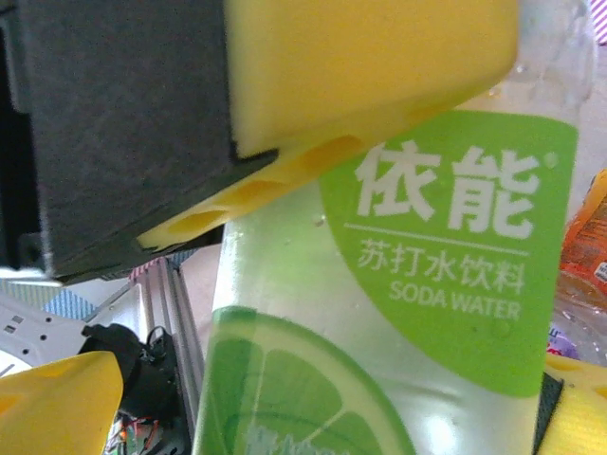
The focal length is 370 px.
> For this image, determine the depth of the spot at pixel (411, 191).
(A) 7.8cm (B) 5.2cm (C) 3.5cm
(B)
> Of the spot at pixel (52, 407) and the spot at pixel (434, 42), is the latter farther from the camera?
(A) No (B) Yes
(A)
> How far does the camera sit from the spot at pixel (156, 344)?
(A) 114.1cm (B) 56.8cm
(B)
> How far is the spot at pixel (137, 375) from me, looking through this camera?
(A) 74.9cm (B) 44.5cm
(B)
